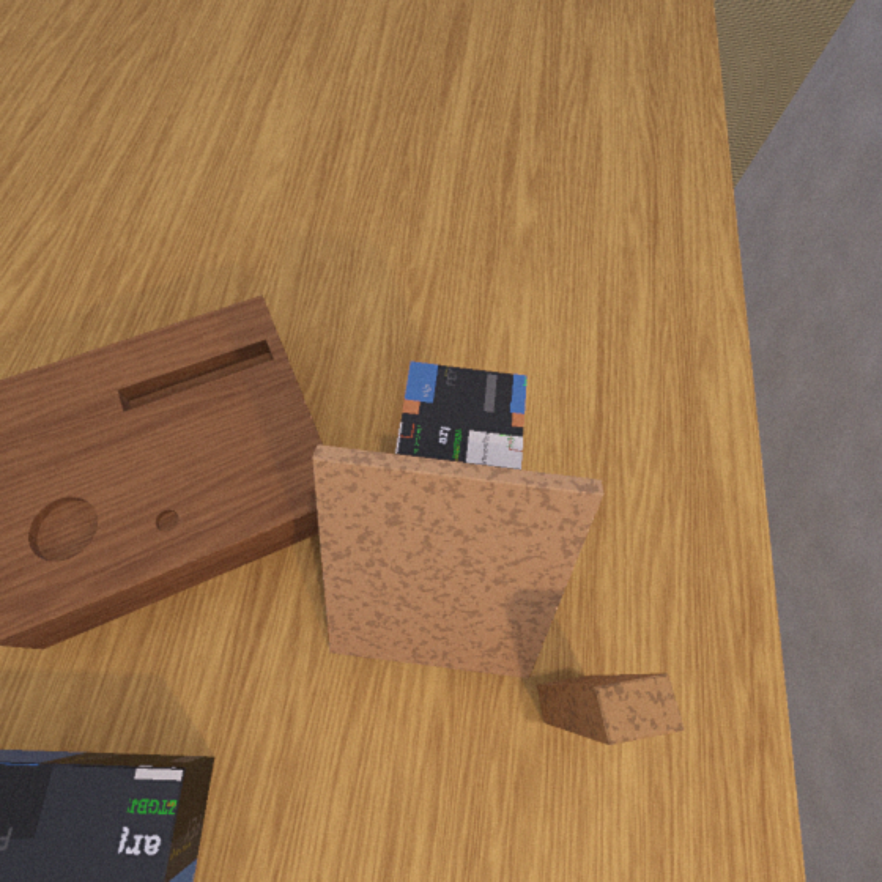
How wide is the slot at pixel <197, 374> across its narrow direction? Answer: 1.5 centimetres.
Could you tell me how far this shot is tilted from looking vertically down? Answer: 23°.
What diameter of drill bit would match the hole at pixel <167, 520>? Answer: 1.1 centimetres.
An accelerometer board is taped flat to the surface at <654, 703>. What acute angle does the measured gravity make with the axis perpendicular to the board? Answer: 0°.
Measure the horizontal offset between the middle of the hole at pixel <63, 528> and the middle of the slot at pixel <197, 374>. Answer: 10.0 centimetres.
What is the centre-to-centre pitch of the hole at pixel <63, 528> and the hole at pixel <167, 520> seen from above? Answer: 4.9 centimetres.
